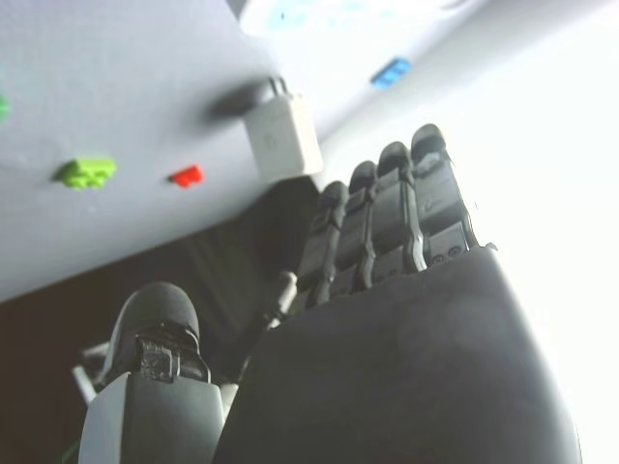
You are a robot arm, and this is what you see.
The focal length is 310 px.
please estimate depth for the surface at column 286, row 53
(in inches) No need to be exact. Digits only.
11

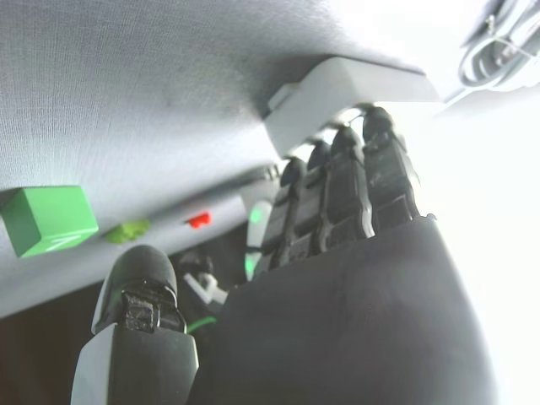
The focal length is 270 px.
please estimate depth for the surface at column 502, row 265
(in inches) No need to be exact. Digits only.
24

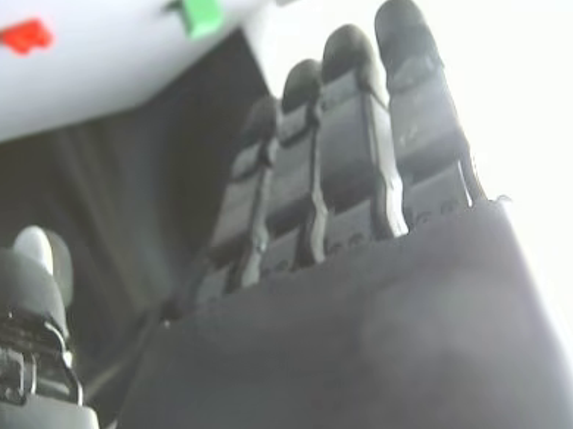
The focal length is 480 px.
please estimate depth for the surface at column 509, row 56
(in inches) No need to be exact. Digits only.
23

